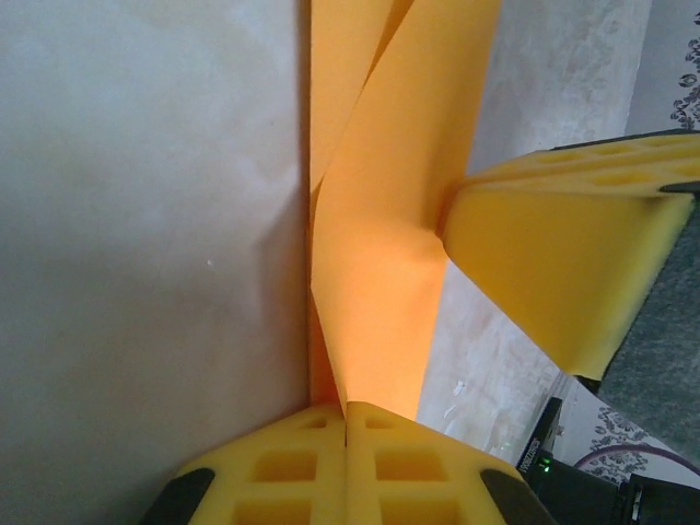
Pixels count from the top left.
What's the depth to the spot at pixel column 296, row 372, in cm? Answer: approx. 8.5 centimeters
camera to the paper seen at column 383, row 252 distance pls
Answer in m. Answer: approx. 0.094 meters
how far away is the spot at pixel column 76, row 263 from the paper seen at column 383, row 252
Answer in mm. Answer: approx. 61 millimeters
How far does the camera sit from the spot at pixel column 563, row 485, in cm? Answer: approx. 33.5 centimeters
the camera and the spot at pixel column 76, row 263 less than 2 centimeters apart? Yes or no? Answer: no
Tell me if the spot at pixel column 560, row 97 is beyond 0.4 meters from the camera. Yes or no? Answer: no
